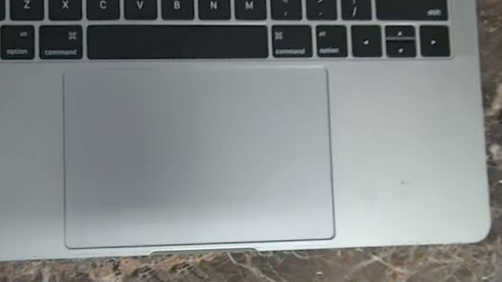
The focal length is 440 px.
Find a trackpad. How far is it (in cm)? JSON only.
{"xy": [196, 151], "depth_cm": 22.4}
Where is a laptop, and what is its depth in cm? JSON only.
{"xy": [183, 58], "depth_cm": 22.5}
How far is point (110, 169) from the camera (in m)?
0.22
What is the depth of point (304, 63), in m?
0.23
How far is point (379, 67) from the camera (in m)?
0.23
